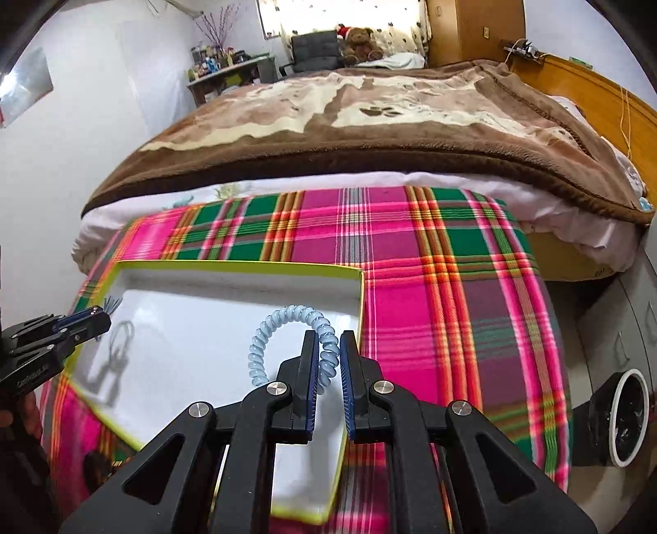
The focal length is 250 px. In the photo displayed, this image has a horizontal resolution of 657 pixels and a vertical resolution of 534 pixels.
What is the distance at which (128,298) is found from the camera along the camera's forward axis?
0.223m

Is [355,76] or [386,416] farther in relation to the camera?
[355,76]

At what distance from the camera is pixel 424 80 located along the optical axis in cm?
94.4

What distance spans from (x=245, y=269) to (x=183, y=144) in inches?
27.64

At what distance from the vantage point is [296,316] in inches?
5.63

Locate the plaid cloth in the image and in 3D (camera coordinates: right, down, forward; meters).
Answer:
[431, 308], at (0.075, 0.023, 0.169)

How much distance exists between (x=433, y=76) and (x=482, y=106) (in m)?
0.601

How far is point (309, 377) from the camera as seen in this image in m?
0.083

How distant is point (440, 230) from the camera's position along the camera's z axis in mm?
210

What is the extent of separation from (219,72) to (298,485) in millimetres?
2589

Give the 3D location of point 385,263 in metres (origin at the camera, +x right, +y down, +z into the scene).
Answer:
(0.047, -0.010, 0.201)

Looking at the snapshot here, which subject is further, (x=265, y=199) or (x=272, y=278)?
(x=265, y=199)

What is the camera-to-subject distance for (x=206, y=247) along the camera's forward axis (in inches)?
9.86

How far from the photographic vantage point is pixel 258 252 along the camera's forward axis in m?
0.233

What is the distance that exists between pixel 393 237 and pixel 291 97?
936 mm

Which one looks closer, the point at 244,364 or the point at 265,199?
the point at 244,364

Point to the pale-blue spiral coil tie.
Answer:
(286, 317)

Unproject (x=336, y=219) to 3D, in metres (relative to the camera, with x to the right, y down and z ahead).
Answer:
(0.009, -0.055, 0.240)

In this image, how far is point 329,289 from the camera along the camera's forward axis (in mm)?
177
